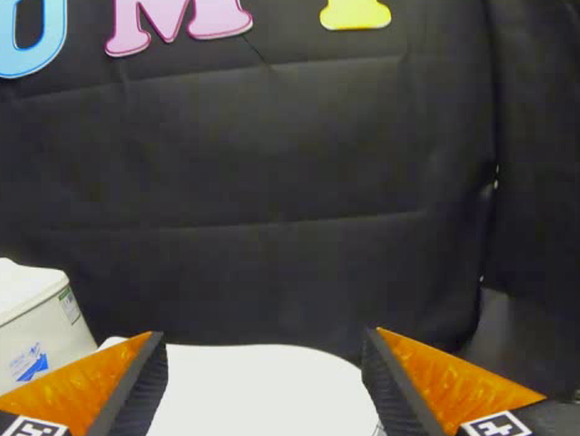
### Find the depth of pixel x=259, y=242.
Somewhere near 0.947 m.

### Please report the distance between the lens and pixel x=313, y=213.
0.923 m, roughly.

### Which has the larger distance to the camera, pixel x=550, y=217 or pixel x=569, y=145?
Pixel x=550, y=217, it's more distant.

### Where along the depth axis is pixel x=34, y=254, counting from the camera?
Close to 0.964 m.

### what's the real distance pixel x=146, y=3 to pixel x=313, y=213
I'd say 0.713 m.

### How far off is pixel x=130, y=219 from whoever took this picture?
0.935 m, roughly.

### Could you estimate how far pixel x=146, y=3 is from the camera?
Estimated at 0.779 m.

